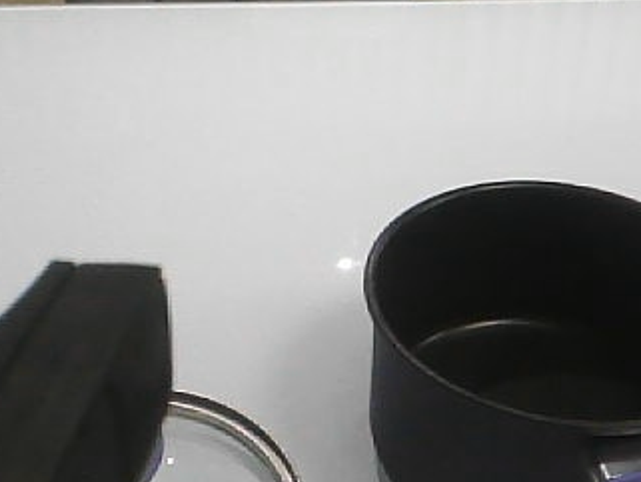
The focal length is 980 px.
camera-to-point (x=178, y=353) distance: 521 mm
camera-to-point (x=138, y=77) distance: 797 mm
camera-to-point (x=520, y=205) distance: 492 mm
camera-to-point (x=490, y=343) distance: 519 mm
